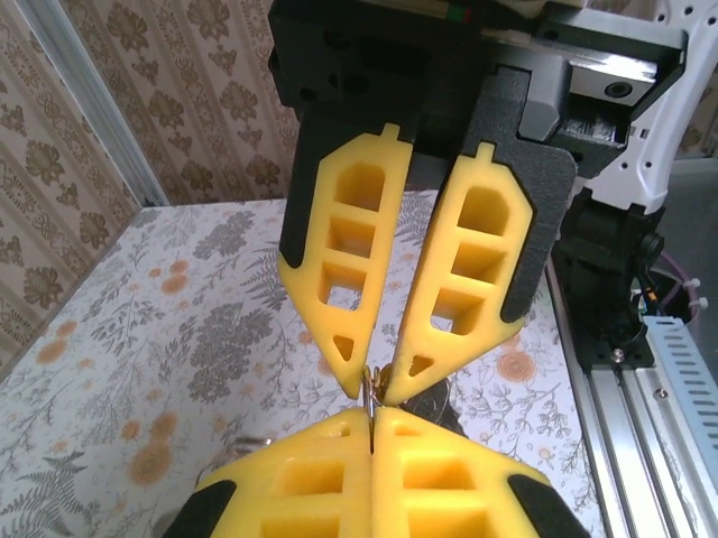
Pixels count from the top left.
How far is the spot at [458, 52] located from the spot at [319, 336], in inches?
2.9
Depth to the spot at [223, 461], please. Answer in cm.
44.4
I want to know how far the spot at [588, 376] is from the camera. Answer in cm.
45.4
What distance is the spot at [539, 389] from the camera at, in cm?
44.7
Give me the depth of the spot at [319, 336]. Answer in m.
0.106
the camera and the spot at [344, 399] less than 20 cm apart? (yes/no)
no
